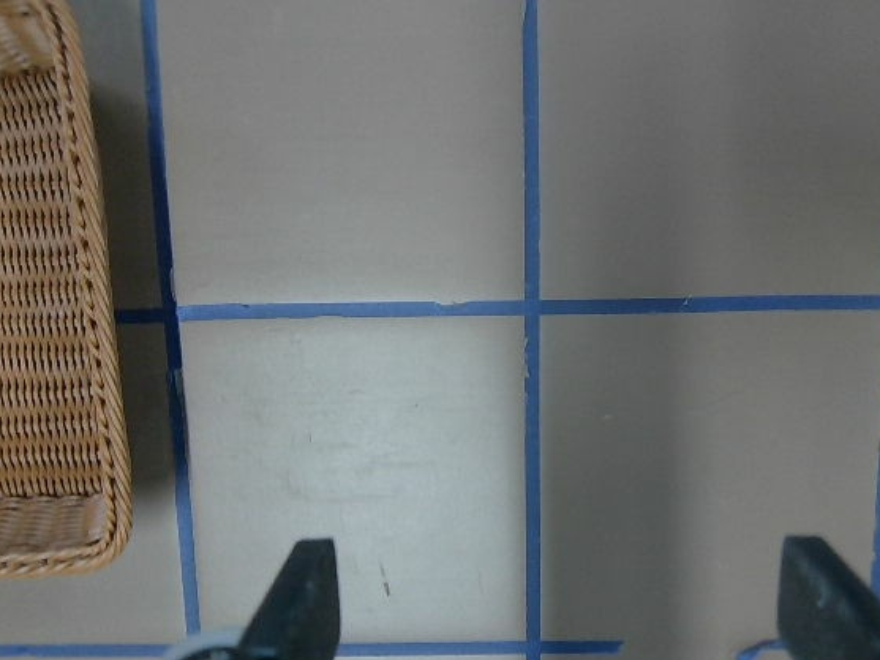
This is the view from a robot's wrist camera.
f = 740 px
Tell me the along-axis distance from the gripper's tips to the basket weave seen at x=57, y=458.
~30.1 cm
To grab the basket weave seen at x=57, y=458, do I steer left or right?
left
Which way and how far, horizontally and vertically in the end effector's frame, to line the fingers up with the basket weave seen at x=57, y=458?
30.8 cm left, then 8.0 cm down
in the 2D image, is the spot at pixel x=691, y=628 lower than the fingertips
yes
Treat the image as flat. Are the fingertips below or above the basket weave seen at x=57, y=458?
below
